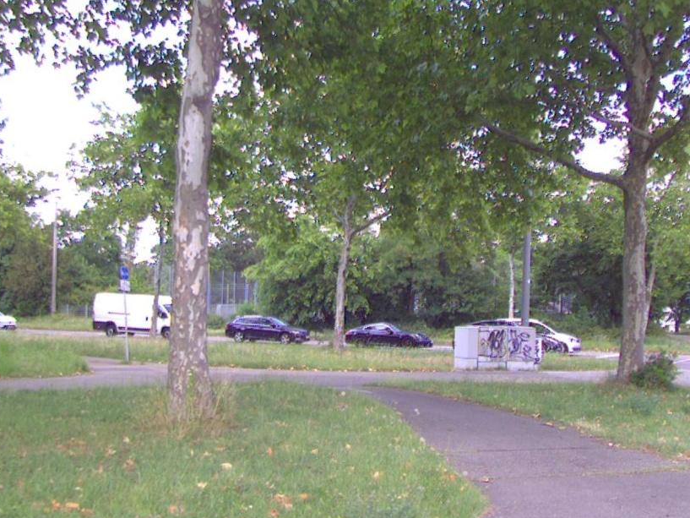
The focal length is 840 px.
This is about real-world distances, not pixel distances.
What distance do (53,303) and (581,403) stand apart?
71034 mm

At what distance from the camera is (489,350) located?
90.8ft

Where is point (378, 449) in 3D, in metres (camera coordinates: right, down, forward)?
(0.31, 1.76, 7.99)

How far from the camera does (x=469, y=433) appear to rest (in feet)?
33.6

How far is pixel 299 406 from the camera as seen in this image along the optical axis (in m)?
12.2

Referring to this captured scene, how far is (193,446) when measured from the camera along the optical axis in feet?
24.4

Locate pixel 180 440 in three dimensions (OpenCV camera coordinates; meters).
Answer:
(-1.55, 1.64, 7.68)

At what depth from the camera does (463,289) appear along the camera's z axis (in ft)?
194

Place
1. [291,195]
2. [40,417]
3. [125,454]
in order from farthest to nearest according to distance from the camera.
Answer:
[291,195] → [40,417] → [125,454]

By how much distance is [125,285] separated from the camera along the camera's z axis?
24.9 meters

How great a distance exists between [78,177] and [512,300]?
30.4m

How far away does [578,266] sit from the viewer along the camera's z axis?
69.8m

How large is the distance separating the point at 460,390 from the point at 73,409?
26.2 feet

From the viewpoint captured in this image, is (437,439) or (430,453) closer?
(430,453)

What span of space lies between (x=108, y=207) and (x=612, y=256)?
3837 centimetres

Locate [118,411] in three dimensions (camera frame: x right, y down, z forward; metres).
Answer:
(-2.83, 1.81, 10.15)

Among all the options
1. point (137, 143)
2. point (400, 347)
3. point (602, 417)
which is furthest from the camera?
point (400, 347)

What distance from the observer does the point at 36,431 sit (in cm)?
796

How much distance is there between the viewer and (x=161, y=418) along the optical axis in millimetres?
8054

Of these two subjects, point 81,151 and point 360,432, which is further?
point 81,151

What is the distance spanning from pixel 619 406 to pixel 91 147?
94.7 feet

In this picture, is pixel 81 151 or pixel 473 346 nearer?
pixel 473 346

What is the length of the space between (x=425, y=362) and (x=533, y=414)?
609 inches
